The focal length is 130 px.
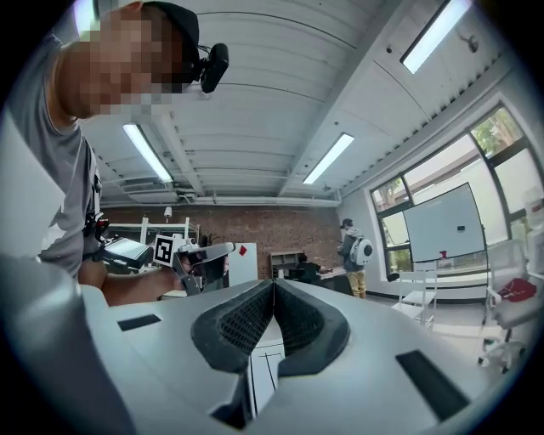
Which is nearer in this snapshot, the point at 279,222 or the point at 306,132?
the point at 306,132

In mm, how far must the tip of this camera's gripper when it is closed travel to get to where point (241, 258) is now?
2177

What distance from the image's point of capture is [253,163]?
2.107 metres

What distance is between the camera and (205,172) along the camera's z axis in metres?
2.077

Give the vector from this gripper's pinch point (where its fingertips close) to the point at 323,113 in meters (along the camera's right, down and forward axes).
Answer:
(0.549, -1.213, 1.036)

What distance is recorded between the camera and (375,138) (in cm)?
152.2

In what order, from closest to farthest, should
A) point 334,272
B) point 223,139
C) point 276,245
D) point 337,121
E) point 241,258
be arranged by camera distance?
point 337,121, point 223,139, point 241,258, point 334,272, point 276,245

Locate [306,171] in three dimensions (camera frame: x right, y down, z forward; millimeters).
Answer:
(625, -911, 2400)

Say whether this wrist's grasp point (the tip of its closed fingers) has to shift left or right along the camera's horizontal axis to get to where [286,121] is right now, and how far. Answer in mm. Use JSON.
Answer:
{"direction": "right", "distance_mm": 147}

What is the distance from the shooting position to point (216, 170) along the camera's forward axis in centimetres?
216.4

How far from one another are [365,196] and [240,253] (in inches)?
116.14

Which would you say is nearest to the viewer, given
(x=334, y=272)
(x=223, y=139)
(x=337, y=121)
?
(x=337, y=121)

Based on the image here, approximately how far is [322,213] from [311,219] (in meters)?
0.412

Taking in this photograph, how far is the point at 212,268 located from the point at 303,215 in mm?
3160

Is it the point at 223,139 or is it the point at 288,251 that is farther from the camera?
the point at 288,251

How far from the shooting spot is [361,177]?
2541 millimetres

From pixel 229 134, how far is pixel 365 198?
298.5 cm

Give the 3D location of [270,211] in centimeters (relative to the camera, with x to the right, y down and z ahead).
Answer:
(-9.7, -15.2, 311.2)

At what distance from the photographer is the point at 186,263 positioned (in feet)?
0.724

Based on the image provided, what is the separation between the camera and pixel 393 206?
6.863 feet

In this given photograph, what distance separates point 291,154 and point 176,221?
282.7 centimetres

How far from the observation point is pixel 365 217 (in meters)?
2.605

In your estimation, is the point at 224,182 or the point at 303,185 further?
the point at 303,185

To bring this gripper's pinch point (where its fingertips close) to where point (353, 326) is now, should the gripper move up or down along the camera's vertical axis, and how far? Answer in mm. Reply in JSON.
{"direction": "down", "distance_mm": 18}

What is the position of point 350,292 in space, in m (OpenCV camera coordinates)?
(0.760, 0.757, 1.063)

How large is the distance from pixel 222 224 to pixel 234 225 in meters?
0.270

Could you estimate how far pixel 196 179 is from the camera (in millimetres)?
2260
